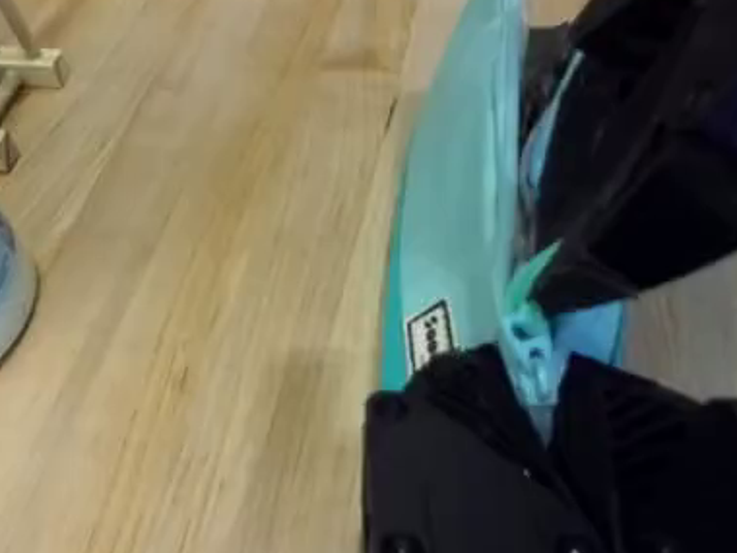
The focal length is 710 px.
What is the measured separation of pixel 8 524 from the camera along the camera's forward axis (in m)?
0.25

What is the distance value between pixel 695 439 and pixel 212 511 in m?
0.17

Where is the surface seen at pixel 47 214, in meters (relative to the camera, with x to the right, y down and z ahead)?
(-0.155, -0.030, 0.340)

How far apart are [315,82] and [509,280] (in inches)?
9.26

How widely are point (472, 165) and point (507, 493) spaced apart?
111 millimetres

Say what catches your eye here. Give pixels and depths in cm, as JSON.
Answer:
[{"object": "small wooden rack", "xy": [35, 70], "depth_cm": 39.1}]

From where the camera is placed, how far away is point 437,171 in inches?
9.17

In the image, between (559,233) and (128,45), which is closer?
(559,233)

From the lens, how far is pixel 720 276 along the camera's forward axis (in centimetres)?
29.9

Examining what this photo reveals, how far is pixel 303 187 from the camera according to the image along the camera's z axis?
342 millimetres

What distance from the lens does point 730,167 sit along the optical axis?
0.12m

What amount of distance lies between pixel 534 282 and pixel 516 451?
0.05 meters

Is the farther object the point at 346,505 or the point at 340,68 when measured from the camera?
the point at 340,68

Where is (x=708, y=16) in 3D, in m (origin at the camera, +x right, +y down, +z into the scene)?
(0.058, -0.044, 0.125)

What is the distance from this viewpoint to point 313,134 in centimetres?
36.5

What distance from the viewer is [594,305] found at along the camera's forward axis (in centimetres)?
18.5

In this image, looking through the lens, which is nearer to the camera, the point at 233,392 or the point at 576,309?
the point at 576,309

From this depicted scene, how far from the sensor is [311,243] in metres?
0.32
